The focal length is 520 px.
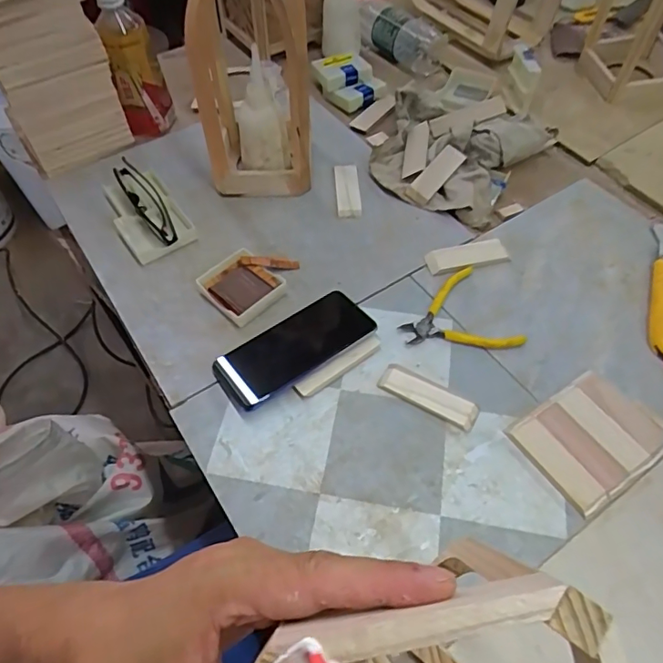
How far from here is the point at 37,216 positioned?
161.3cm

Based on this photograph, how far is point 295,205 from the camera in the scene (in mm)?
658

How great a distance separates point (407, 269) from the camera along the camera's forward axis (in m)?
0.602

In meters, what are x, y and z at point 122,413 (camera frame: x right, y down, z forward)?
(-0.543, 0.214, 1.346)

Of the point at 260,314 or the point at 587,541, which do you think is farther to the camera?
the point at 260,314

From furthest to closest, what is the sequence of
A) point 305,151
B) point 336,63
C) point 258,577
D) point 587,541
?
point 336,63, point 305,151, point 587,541, point 258,577

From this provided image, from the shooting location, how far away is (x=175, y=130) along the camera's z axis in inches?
29.78

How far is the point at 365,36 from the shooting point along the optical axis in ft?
2.751

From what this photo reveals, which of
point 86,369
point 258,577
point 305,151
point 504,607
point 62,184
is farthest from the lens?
point 86,369

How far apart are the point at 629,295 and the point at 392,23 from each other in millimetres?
563

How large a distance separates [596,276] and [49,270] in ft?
4.690

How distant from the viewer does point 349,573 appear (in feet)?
0.618

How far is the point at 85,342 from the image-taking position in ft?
4.544

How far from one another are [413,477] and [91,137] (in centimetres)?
59.9

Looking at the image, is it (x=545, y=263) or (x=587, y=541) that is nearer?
(x=587, y=541)

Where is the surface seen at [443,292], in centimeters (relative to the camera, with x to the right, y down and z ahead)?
(12.5, -4.3, 57.4)

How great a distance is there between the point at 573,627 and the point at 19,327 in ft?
4.983

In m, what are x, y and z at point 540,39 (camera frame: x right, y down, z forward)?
(0.335, -0.468, 0.831)

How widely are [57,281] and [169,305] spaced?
3.603 ft

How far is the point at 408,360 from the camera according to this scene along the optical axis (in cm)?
52.9

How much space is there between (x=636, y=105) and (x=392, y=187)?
0.393 metres

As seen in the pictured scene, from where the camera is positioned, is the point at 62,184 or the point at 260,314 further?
the point at 62,184

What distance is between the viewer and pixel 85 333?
4.594ft
